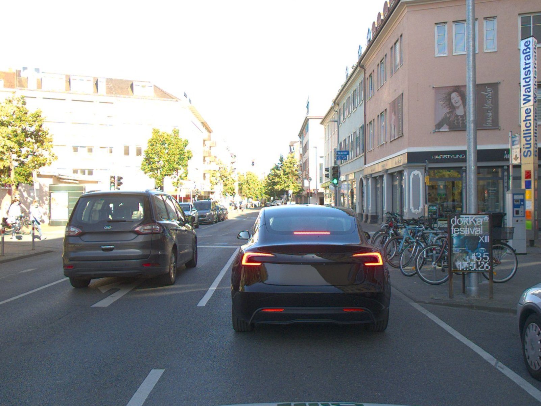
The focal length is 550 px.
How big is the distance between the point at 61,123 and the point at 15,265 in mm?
68662

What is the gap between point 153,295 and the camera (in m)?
9.21

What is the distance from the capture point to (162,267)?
939 cm

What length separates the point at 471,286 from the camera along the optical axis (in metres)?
8.46

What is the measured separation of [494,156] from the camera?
2560cm

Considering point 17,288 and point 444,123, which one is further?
point 444,123

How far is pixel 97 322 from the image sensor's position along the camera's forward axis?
23.3 feet

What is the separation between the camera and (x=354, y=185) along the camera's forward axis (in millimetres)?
45774

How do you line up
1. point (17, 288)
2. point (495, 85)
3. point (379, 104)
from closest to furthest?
point (17, 288)
point (495, 85)
point (379, 104)

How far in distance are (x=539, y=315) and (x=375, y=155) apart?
31.6 m

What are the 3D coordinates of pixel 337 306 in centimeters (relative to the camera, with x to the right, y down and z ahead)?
(70, 102, 564)

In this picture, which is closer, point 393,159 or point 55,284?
point 55,284

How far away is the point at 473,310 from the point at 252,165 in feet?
189

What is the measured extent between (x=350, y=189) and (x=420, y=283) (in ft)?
146

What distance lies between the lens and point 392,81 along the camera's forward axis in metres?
30.8

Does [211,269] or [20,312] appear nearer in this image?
[20,312]

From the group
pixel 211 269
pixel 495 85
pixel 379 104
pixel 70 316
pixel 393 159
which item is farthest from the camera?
pixel 379 104

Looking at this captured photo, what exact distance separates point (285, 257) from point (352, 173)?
1604 inches

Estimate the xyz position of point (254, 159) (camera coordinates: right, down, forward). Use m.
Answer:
(-1.86, -4.93, 64.76)

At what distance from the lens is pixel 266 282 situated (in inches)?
223

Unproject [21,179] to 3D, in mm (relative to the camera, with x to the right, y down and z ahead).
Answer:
(-15070, -1336, 33732)

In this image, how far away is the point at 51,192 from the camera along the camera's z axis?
36943mm

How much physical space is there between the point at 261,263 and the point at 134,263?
156 inches
